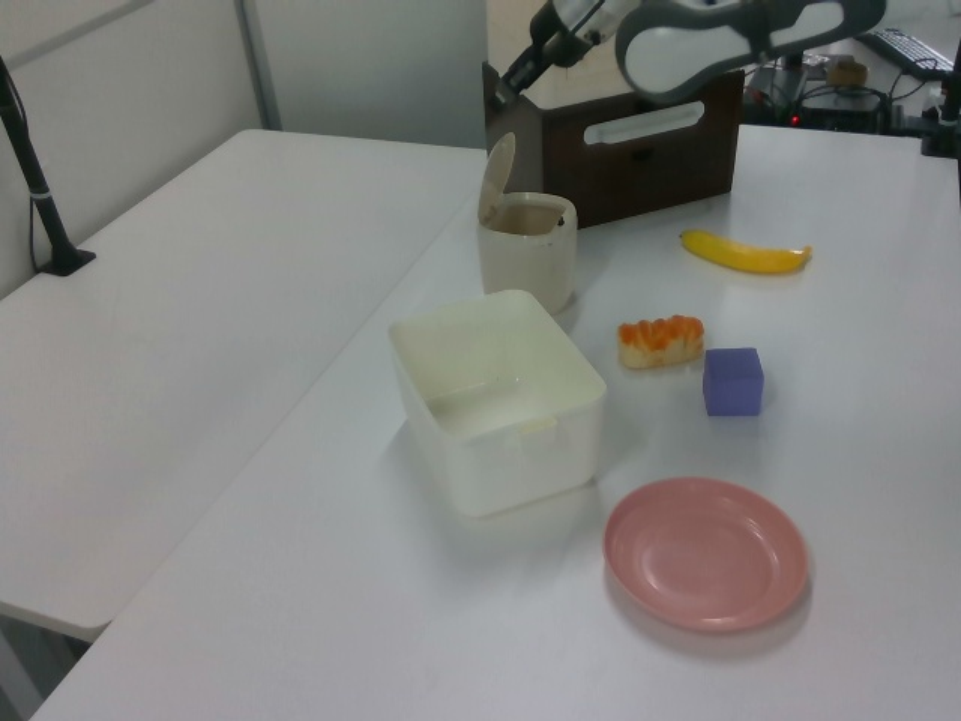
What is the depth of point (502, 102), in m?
1.185
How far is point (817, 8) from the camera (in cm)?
84.5
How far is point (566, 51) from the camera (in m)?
1.068
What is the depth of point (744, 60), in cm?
89.8
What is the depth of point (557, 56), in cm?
107.6
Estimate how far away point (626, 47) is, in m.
0.932
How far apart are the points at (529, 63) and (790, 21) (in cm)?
33.5
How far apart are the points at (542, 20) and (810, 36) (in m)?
0.323
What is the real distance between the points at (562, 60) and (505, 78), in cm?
7.1
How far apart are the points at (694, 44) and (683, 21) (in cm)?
2.4
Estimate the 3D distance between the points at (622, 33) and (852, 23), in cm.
22.0
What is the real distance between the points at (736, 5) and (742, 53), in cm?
4.5
